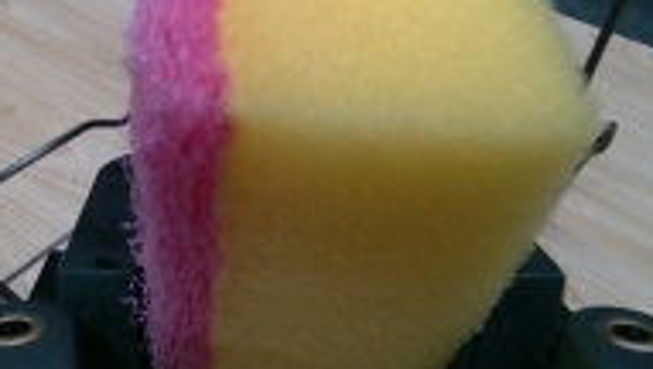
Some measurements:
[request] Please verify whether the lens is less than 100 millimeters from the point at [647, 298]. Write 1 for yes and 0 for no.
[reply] 0
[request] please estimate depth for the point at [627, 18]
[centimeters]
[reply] roughly 166.1 centimeters
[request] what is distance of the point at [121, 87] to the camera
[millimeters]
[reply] roughly 361 millimeters
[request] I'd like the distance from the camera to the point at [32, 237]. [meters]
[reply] roughly 0.294 meters
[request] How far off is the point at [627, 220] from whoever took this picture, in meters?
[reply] roughly 0.327 meters
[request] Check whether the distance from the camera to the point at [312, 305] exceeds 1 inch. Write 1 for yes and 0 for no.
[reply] 1
